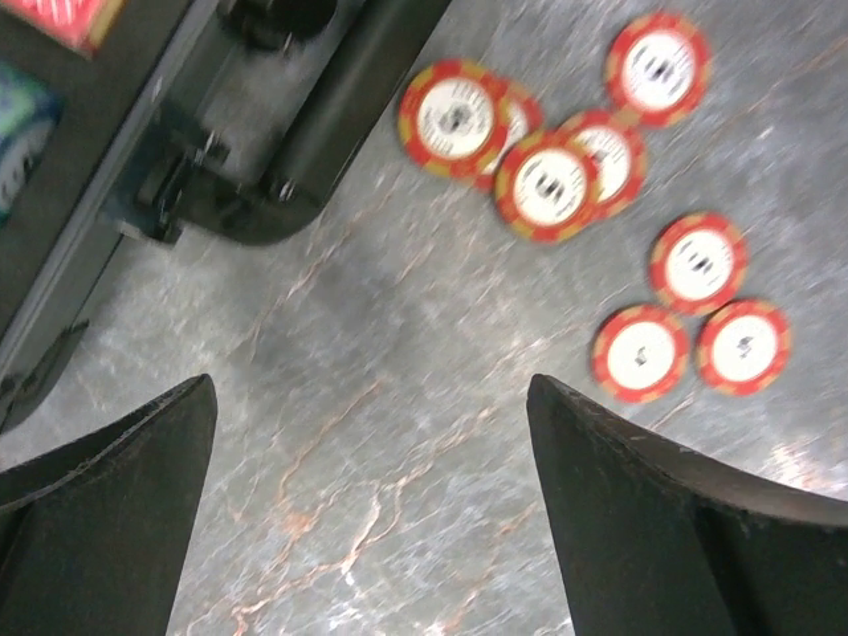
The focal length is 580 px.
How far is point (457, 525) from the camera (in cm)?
23.6
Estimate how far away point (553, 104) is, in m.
0.211
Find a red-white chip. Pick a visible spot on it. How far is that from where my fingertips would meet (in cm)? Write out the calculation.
Where the fingertips would meet: at (371, 391), depth ≈ 14.9 cm
Red-white chip: at (746, 337), depth ≈ 23.1 cm
Ahead = object depth − fingertip depth = 23.1 − 14.9 = 8.2 cm
Right of the fingertips ≈ 15.1 cm
Down from the fingertips ≈ -1.2 cm
Distance = √(ahead² + right² + down²) = √(8.2² + 15.1² + (-1.2)²) = 17.2 cm
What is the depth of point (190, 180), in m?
0.157
